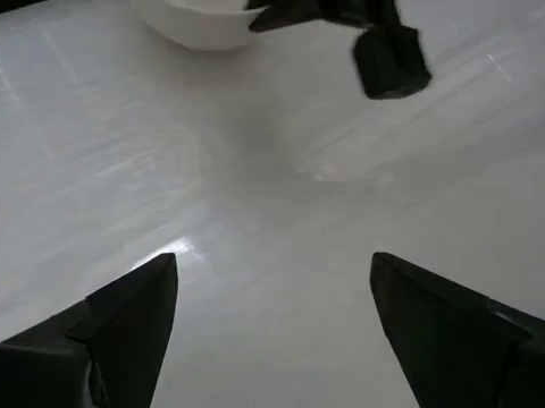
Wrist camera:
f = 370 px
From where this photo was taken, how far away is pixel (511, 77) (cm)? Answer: The depth is 41.4 cm.
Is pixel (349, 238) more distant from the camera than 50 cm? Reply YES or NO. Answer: NO
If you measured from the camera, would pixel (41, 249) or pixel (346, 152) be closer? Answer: Should be pixel (41, 249).
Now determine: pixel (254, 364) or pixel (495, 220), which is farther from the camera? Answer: I'd go with pixel (495, 220).
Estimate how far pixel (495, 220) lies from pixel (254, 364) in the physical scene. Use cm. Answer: Looks like 24.7 cm.
